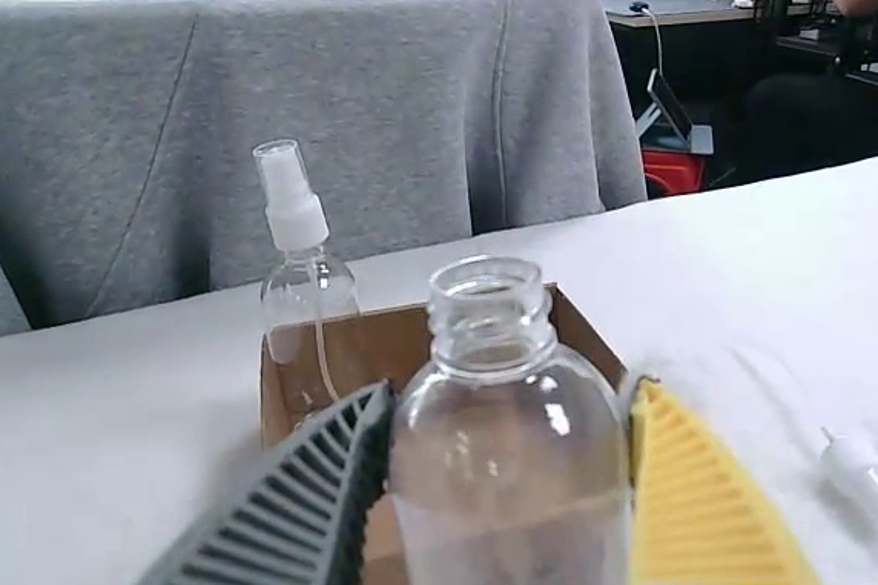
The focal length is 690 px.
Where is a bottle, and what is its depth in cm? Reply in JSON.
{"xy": [510, 492], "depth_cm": 10.6}
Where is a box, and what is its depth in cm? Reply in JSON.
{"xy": [395, 332], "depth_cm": 37.0}
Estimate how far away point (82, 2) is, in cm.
41.5
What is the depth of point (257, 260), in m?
0.519
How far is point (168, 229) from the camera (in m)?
0.481
